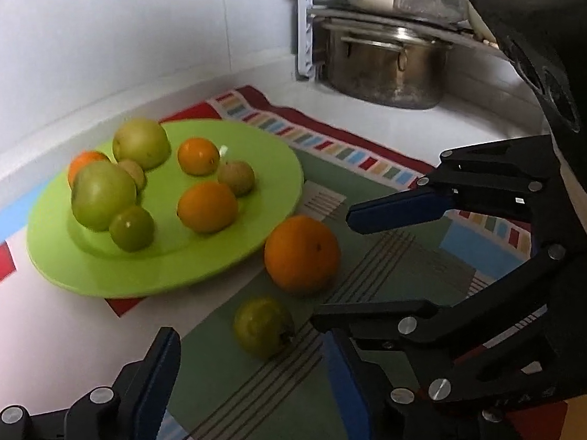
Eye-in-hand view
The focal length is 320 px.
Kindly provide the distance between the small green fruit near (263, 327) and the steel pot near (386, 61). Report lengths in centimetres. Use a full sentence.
The distance of the small green fruit near (263, 327) from the steel pot near (386, 61) is about 38.3 cm.
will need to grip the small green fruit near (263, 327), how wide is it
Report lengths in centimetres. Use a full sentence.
A gripper closing on the small green fruit near (263, 327) needs an opening of about 2.7 cm.
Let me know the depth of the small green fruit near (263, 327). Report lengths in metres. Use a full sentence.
The range from the camera to the small green fruit near (263, 327) is 0.140 m.
